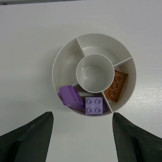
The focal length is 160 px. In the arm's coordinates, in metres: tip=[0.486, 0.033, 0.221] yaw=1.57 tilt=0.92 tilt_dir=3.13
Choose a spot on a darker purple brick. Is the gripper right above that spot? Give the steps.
Darker purple brick: pixel (70, 95)
Where the gripper would land: (84, 109)
Error right in the image ≈ -0.022 m
Error up in the image ≈ 0.023 m
Image right, in the arm's axes = (cos(yaw), sin(yaw)) = (cos(1.57), sin(1.57)) = (0.001, 1.000)
Image up, in the arm's axes = (-sin(yaw), cos(yaw)) = (-1.000, 0.001)
Move = error right · image right + error up · image up = -0.022 · (0.001, 1.000) + 0.023 · (-1.000, 0.001) = (-0.023, -0.022) m
Goal = tip + move = (0.486, 0.033) + (-0.023, -0.022) = (0.463, 0.011) m
Length of the move = √((-0.023)² + (-0.022)²) = 0.032 m
Lined up (within 0.02 m)? 0.032 ≥ 0.02, so no
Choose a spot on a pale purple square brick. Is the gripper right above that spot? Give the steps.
Pale purple square brick: pixel (94, 105)
Where the gripper would land: (84, 109)
Error right in the image ≈ 0.017 m
Error up in the image ≈ 0.007 m
Image right, in the arm's axes = (cos(yaw), sin(yaw)) = (cos(1.57), sin(1.57)) = (0.001, 1.000)
Image up, in the arm's axes = (-sin(yaw), cos(yaw)) = (-1.000, 0.001)
Move = error right · image right + error up · image up = 0.017 · (0.001, 1.000) + 0.007 · (-1.000, 0.001) = (-0.007, 0.017) m
Goal = tip + move = (0.486, 0.033) + (-0.007, 0.017) = (0.479, 0.050) m
Length of the move = √((-0.007)² + 0.017²) = 0.018 m
Lined up (within 0.02 m)? 0.018 < 0.02, so yes
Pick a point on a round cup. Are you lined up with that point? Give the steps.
Round cup: pixel (95, 74)
Where the gripper would land: (84, 109)
Error right in the image ≈ 0.022 m
Error up in the image ≈ 0.074 m
Image right, in the arm's axes = (cos(yaw), sin(yaw)) = (cos(1.57), sin(1.57)) = (0.001, 1.000)
Image up, in the arm's axes = (-sin(yaw), cos(yaw)) = (-1.000, 0.001)
Move = error right · image right + error up · image up = 0.022 · (0.001, 1.000) + 0.074 · (-1.000, 0.001) = (-0.074, 0.022) m
Goal = tip + move = (0.486, 0.033) + (-0.074, 0.022) = (0.412, 0.055) m
Length of the move = √((-0.074)² + 0.022²) = 0.077 m
Lined up (within 0.02 m)? 0.077 ≥ 0.02, so no
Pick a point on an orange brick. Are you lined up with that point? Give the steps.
Orange brick: pixel (116, 84)
Where the gripper would land: (84, 109)
Error right in the image ≈ 0.064 m
Error up in the image ≈ 0.049 m
Image right, in the arm's axes = (cos(yaw), sin(yaw)) = (cos(1.57), sin(1.57)) = (0.001, 1.000)
Image up, in the arm's axes = (-sin(yaw), cos(yaw)) = (-1.000, 0.001)
Move = error right · image right + error up · image up = 0.064 · (0.001, 1.000) + 0.049 · (-1.000, 0.001) = (-0.049, 0.064) m
Goal = tip + move = (0.486, 0.033) + (-0.049, 0.064) = (0.437, 0.097) m
Length of the move = √((-0.049)² + 0.064²) = 0.081 m
Lined up (within 0.02 m)? 0.081 ≥ 0.02, so no
